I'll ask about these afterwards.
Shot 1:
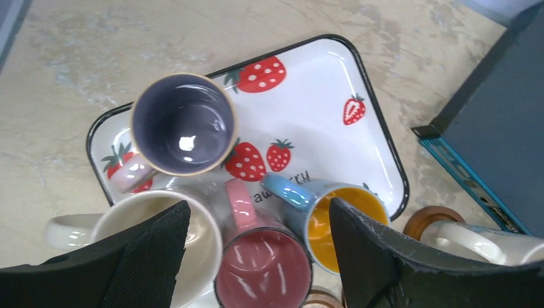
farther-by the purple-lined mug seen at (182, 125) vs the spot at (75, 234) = 121 mm.
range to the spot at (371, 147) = 382 mm.
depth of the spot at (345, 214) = 117 mm.
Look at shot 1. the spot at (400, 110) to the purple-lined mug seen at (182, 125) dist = 301 mm.
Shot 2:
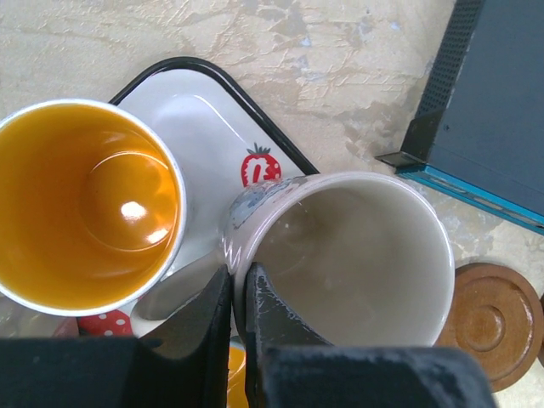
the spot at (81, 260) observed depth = 208 mm.
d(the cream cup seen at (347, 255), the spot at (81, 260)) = 151 mm.
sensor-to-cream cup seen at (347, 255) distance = 196 mm.
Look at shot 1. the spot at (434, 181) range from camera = 407 mm.
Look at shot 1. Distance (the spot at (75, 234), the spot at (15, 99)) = 216 mm.
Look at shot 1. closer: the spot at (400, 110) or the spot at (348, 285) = The spot at (348, 285).
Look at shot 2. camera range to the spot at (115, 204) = 250 mm.
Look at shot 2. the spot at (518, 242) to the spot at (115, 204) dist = 333 mm.
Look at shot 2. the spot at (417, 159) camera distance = 256 mm.
